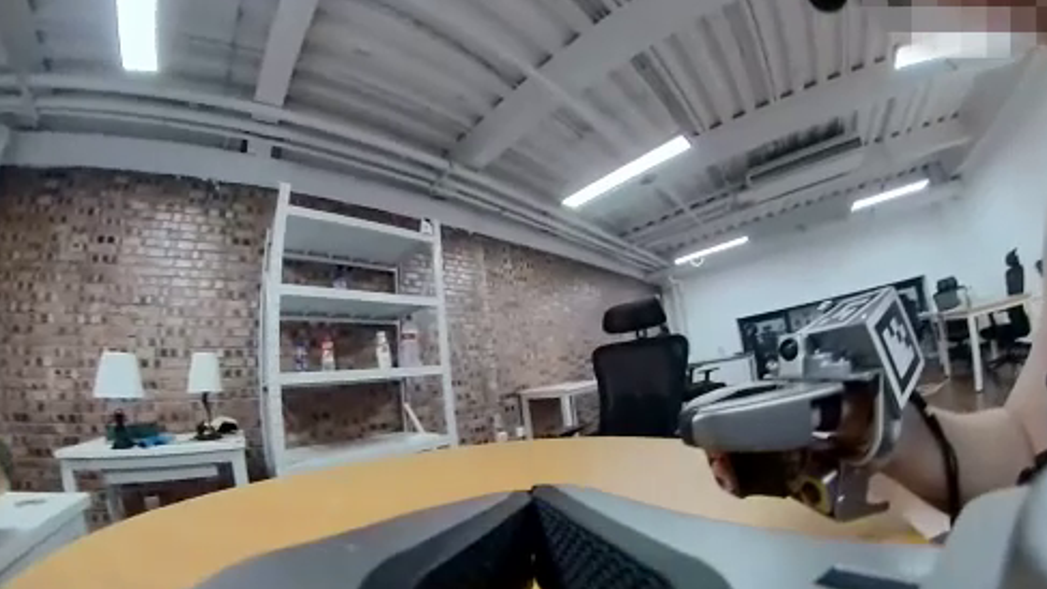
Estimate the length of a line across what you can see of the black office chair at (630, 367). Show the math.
Actual span ≈ 48.2 cm
Opposite edges: (591, 366), (686, 369)
Apparent span = √((686 − 591)² + (369 − 366)²) = 95 px
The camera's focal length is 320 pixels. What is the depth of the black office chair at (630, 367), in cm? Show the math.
Distance from the camera = focal length × actual span ÷ apparent span = 320 × 48.2 ÷ 95 = 162.4 cm
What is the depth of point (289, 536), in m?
0.323
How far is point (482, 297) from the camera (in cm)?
304.0
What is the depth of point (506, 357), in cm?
312.6
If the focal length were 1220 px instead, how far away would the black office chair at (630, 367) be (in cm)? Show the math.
Distance from the camera = focal length × actual span ÷ apparent span = 1220 × 48.2 ÷ 95 = 619.0 cm
